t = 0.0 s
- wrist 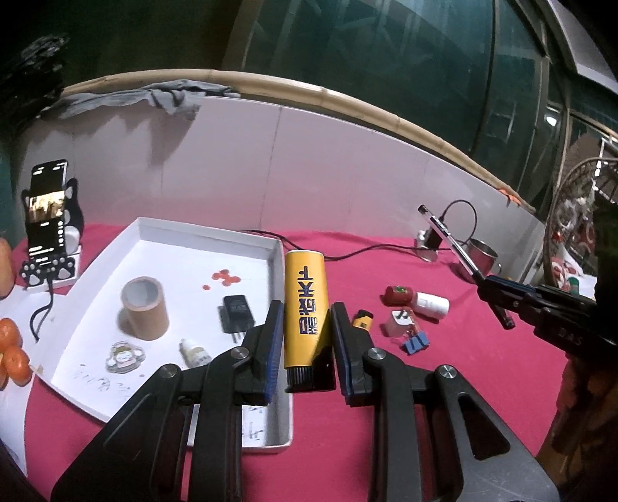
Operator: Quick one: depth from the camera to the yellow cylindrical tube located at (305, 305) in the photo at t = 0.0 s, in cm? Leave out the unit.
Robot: 11.5
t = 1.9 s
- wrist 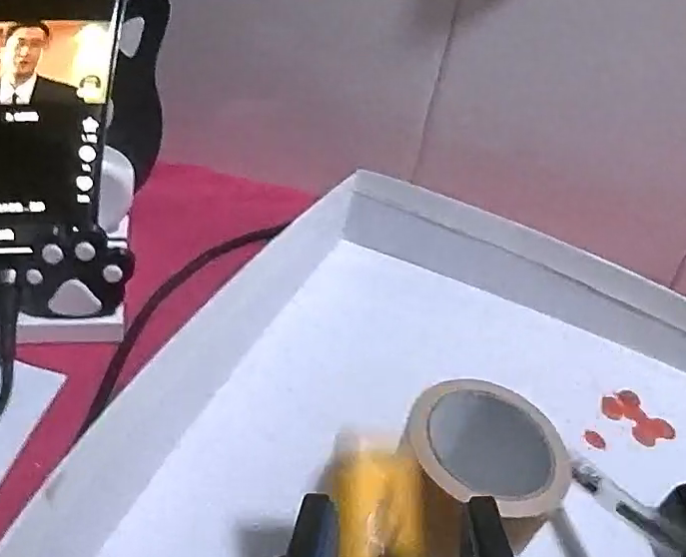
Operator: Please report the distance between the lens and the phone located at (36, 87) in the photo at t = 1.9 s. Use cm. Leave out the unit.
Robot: 22.4
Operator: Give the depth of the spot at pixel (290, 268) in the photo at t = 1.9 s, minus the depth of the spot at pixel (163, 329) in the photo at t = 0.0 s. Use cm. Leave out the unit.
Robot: 6.1
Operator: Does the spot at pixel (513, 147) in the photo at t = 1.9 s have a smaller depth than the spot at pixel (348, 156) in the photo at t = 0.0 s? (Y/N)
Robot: Y
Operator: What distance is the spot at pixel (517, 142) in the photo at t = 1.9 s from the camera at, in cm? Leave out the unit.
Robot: 35.3
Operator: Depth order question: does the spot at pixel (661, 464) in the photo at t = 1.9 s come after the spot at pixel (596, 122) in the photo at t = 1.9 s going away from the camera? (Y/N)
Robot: N
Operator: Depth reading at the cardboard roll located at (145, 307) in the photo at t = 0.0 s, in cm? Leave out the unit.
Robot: 18.3
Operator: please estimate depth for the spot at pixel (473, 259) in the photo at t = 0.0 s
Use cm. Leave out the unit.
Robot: 47.1
